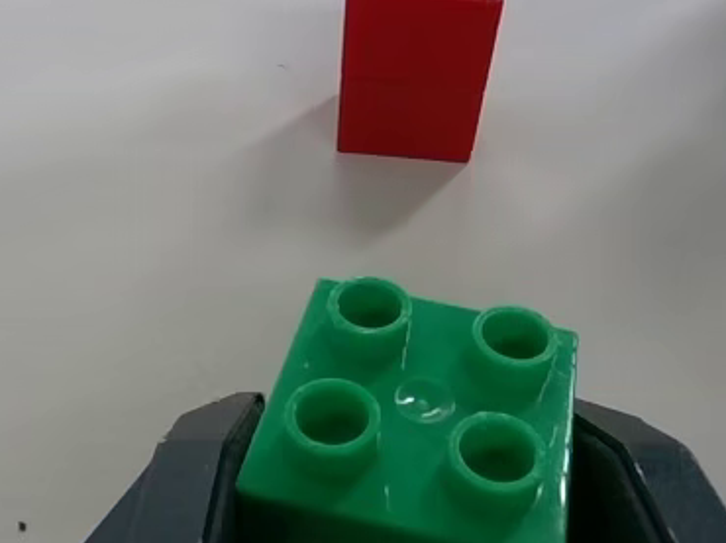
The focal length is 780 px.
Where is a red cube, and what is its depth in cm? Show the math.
Pixel: (418, 42)
Edges: (343, 31), (494, 46)
Apparent size = sqrt((494 - 343)**2 + (46 - 31)**2) = 152 px
Actual size ~ 3.2 cm
Distance = focal length * actual size / apparent size = 780 * 3.2 / 152 = 16.4 cm
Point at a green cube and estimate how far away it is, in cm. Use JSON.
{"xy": [414, 477], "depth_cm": 7.7}
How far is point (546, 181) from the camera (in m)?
0.184
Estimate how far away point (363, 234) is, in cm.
16.8
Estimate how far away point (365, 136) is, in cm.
18.2
